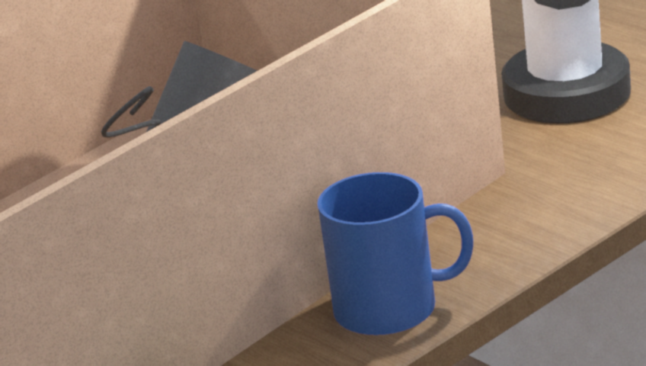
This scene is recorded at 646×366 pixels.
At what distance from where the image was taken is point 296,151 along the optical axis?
150.4cm

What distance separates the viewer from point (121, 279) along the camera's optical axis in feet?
4.578

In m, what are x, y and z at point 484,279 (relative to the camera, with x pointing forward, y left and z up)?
(1.564, -0.136, -0.081)

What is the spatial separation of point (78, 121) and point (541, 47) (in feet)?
1.515

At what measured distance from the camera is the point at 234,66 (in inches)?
66.25

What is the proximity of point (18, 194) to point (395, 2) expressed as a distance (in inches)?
18.38

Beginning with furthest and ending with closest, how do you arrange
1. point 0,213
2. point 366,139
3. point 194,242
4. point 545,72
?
point 545,72 > point 366,139 > point 194,242 > point 0,213

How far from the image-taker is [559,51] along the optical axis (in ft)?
5.849

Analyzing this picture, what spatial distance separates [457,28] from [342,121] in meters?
0.154

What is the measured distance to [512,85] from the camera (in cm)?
180.9

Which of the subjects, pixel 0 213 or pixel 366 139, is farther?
pixel 366 139

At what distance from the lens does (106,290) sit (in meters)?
1.387

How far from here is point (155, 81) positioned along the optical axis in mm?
1909

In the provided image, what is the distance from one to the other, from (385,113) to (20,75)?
0.401 m

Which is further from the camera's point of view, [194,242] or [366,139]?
[366,139]

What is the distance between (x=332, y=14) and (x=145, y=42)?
0.217 m

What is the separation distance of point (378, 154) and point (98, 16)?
15.47 inches

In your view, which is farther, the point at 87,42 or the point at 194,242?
the point at 87,42

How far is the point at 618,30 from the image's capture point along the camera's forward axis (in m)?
1.966

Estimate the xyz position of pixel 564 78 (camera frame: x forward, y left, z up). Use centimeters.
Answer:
(179.6, -23.3, 10.1)

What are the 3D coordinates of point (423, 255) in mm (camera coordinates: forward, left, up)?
(1502, -82, -58)

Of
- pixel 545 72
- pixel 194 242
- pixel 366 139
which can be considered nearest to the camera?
pixel 194 242

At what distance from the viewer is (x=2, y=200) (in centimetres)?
179.6
